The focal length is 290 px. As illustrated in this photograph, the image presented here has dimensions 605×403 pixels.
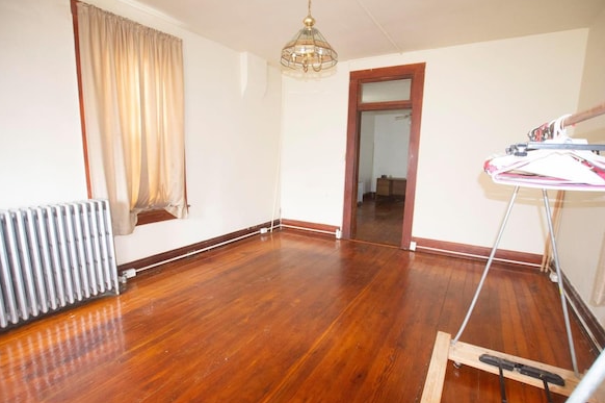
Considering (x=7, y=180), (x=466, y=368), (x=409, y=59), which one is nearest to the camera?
(x=466, y=368)

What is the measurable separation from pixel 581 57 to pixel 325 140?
3.29 m

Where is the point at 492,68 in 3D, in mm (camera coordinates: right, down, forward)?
(2422, -1696, 3704)

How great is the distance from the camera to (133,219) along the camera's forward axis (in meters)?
3.08

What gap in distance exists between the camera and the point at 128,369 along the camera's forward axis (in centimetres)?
183

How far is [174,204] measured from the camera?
3.52 metres

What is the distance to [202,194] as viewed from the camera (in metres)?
3.98

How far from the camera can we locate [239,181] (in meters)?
4.56

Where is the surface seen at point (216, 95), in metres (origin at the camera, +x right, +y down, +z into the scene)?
(-1.18, -1.46, 4.04)

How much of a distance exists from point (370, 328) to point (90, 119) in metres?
3.03

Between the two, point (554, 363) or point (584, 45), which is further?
point (584, 45)

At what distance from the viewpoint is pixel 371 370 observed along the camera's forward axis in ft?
6.08

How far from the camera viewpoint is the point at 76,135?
266cm

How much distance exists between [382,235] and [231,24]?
3835mm

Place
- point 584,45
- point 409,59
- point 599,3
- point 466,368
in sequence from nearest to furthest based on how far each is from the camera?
point 466,368 < point 599,3 < point 584,45 < point 409,59

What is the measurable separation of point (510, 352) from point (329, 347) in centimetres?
131

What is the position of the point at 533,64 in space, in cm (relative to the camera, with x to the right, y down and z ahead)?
(279, -165, 349)

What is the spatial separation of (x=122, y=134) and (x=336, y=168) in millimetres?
3101

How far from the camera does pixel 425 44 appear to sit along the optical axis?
3849 millimetres

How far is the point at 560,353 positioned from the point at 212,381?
7.89ft

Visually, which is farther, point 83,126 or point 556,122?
point 83,126

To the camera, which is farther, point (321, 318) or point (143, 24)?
point (143, 24)

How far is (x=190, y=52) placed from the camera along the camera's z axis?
3640mm
